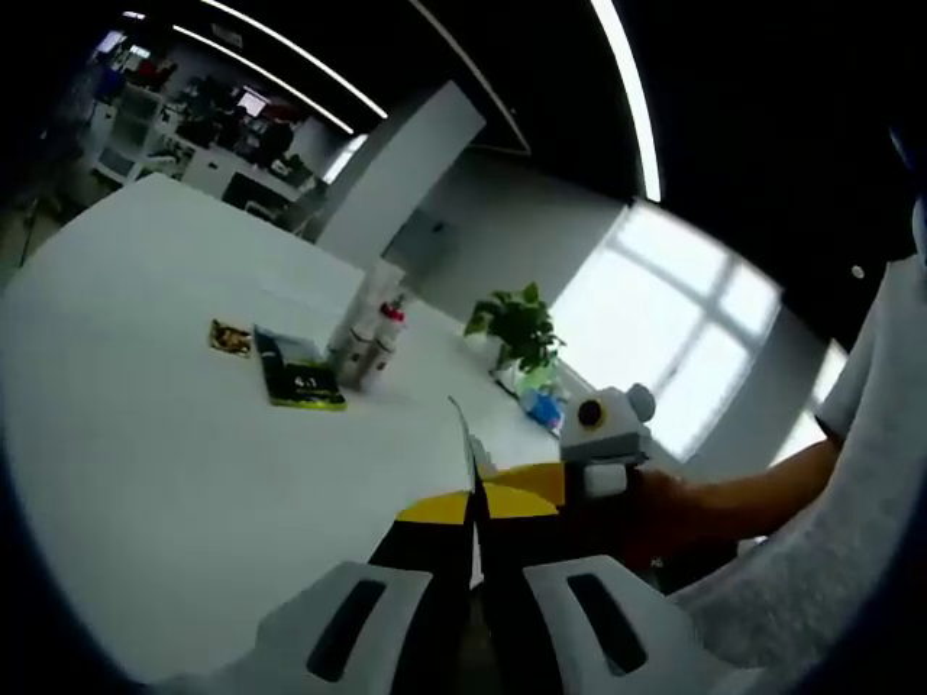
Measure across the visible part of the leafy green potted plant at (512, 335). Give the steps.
Real size ≈ 37.6 cm
Opposite edges: (492, 292), (529, 372)
Apparent size = √((529 - 492)² + (372 - 292)²) = 88 px
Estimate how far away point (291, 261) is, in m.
0.724
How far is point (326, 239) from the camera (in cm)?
252.2
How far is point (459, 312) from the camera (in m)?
3.097
